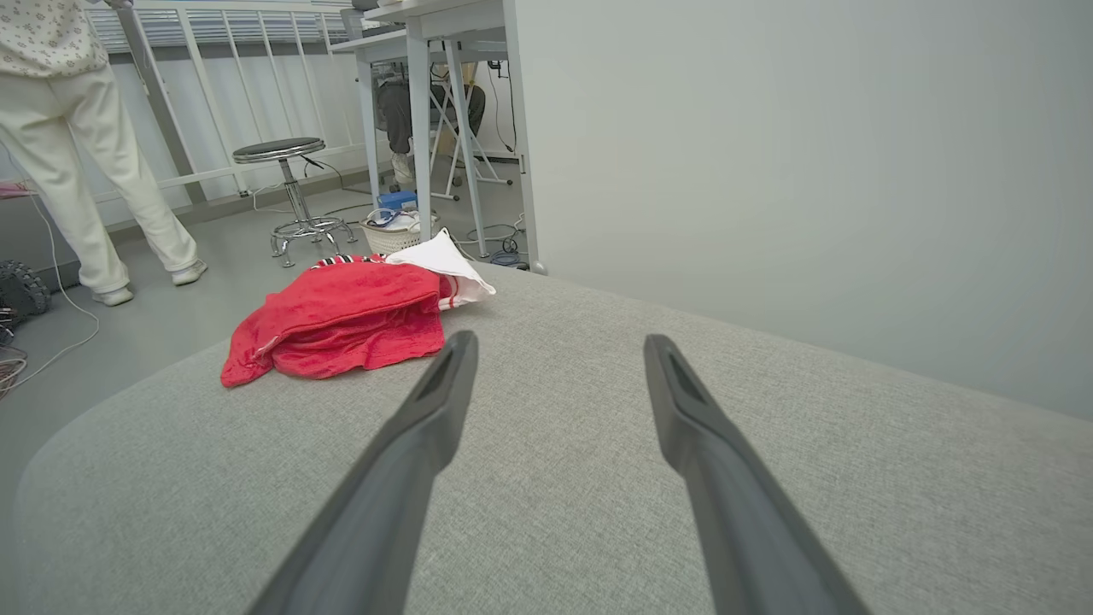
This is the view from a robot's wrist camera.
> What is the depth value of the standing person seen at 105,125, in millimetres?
~1382 millimetres.
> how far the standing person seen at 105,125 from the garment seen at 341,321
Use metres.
~1.809 metres.
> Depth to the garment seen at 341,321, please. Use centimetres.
~37.2 centimetres.
